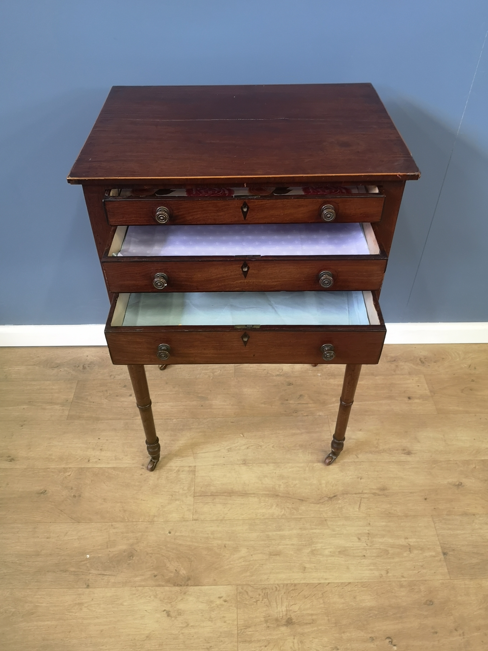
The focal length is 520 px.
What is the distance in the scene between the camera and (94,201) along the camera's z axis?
1086 millimetres

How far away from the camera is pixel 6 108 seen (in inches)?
53.9

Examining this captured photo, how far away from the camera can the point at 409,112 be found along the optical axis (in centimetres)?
138

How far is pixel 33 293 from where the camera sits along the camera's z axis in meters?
1.76

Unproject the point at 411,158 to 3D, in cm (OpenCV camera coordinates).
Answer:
(34, -34, 106)

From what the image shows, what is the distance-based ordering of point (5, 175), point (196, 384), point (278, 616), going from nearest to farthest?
1. point (278, 616)
2. point (5, 175)
3. point (196, 384)

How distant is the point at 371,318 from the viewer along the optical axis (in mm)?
1186

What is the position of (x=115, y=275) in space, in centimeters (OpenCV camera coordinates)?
(-27, -11, 110)

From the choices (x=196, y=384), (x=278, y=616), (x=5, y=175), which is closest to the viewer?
(x=278, y=616)

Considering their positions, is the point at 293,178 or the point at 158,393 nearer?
the point at 293,178

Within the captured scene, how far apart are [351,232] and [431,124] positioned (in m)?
0.46

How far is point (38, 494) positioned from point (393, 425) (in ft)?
3.53

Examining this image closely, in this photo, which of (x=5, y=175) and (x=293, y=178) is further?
(x=5, y=175)

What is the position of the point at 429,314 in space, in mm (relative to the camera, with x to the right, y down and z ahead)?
(659, -40, 1841)

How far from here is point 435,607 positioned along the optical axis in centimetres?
124

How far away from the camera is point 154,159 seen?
1053 millimetres

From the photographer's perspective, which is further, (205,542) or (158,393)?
(158,393)

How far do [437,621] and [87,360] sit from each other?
132cm

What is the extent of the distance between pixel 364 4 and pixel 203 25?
1.27ft

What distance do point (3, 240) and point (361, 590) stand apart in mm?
1431

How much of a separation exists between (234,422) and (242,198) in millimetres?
820

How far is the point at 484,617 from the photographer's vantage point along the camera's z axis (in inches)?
48.3

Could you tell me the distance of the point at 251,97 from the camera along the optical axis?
1256 millimetres
